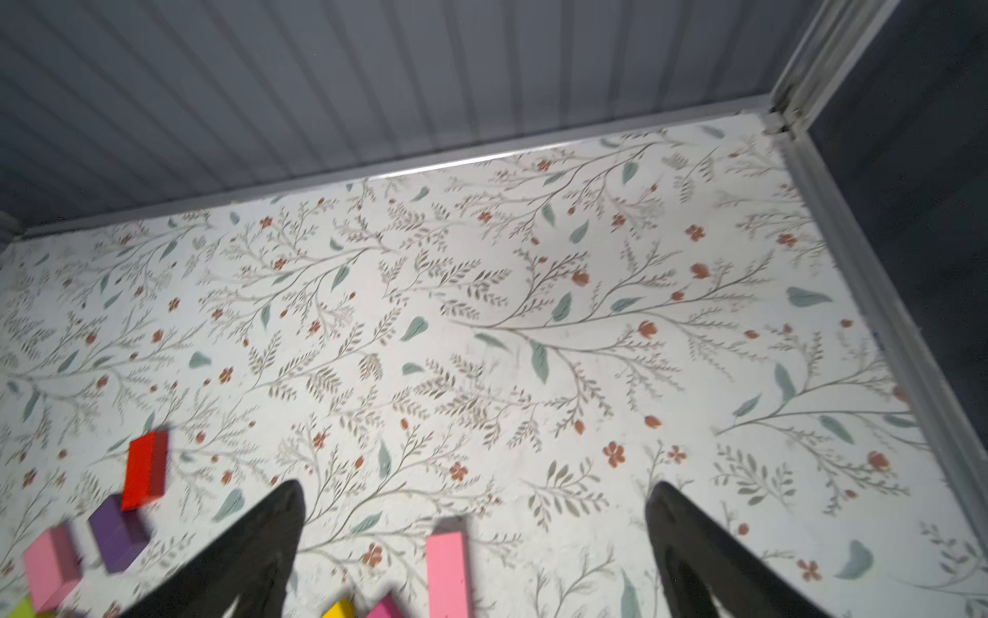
The approach depth from the fingertips to the purple block at <118, 529> is about 13.1 cm.
The lateral move that lines the hand up with the red block at <149, 449> is 32.8 cm to the left.
The lateral offset of the purple block at <118, 529> from the gripper fingertips is 33.0 cm to the left.
Looking down the gripper's axis, the fingertips are behind the red block at <149, 449> by 18.1 cm.
In the end effector frame, the vertical misalignment between the approach axis and the purple block at <118, 529> is 22.6 cm down.
